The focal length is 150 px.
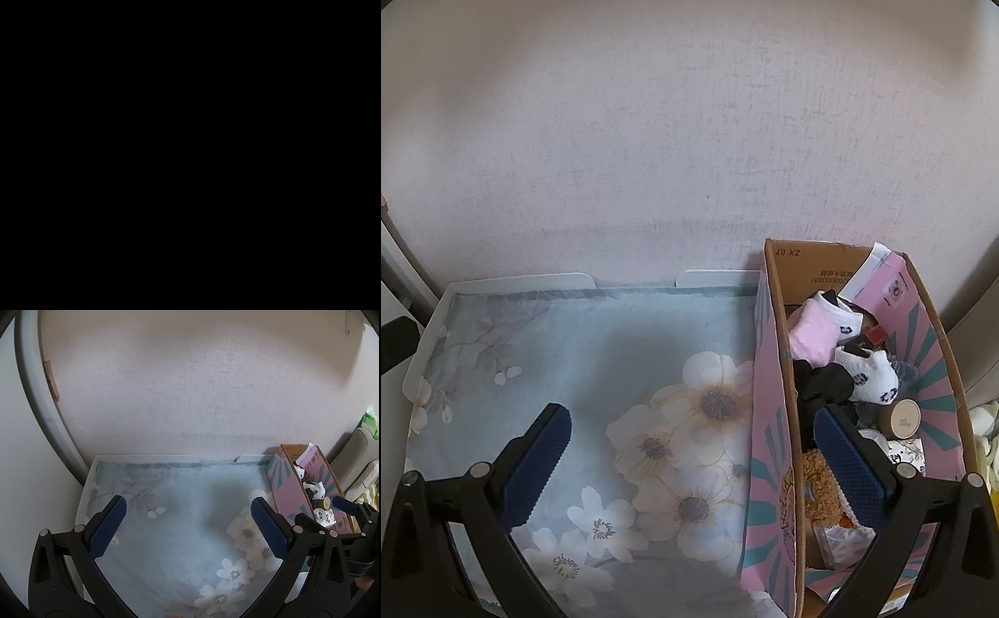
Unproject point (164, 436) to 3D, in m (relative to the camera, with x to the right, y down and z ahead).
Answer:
(-0.052, -0.058, 0.300)

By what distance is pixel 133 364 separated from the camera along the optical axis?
181 mm

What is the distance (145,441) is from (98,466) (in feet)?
0.560

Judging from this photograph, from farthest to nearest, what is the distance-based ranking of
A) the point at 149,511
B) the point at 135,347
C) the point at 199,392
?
the point at 149,511 > the point at 199,392 > the point at 135,347

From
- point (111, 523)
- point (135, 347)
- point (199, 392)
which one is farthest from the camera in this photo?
point (199, 392)

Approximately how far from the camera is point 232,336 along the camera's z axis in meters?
0.156

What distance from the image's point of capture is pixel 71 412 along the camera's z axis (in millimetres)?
219

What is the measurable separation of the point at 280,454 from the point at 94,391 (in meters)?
0.433

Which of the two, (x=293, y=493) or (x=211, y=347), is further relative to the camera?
(x=293, y=493)

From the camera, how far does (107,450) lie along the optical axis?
1.028 feet

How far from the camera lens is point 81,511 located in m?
0.269

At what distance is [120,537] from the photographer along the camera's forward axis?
0.269m

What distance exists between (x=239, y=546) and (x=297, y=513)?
0.143 m

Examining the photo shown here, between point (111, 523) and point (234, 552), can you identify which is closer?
point (111, 523)

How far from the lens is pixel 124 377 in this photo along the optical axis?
0.636ft

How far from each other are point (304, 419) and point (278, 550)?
37.1cm

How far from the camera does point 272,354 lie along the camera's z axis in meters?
0.168

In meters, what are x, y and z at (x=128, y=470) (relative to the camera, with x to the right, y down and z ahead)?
(-0.160, 0.018, 0.372)

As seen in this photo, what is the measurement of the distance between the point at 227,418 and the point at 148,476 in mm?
237

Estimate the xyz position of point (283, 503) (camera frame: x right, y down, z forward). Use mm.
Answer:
(224, 96, 297)

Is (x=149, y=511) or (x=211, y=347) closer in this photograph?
(x=211, y=347)

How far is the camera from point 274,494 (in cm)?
33.9

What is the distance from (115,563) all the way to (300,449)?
542mm
